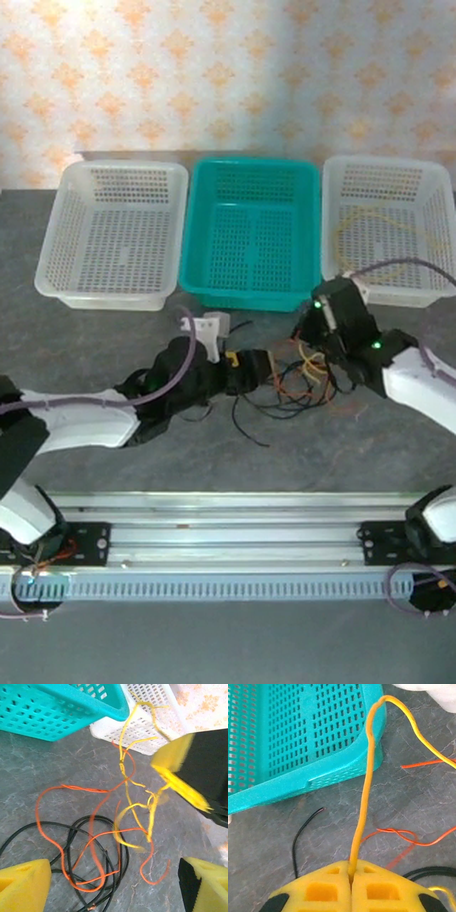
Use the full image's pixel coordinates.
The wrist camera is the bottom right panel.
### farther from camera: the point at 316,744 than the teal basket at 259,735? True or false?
False.

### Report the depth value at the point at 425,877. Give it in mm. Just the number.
190

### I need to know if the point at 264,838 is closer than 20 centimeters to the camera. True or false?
False.

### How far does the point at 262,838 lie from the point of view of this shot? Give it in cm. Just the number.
31.0

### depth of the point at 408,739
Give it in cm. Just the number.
22.3

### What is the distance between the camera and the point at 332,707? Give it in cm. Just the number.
28.3

